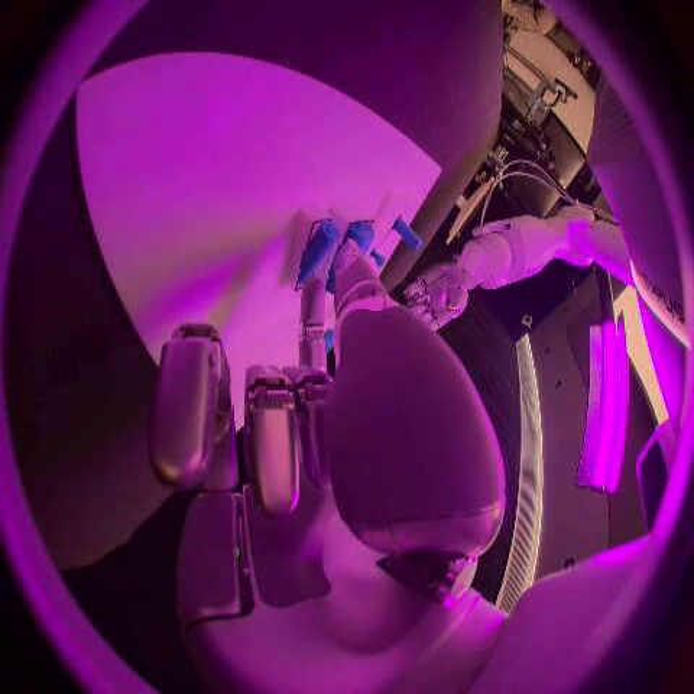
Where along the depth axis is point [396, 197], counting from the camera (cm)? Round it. That's 21 cm.
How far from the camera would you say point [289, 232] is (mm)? Maybe 125 mm.
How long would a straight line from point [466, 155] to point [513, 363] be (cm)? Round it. Approximately 227 cm.
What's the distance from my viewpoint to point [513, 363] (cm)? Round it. 173 cm, roughly.
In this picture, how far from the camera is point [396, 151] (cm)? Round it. Close to 14 cm.
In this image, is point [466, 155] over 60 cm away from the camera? No
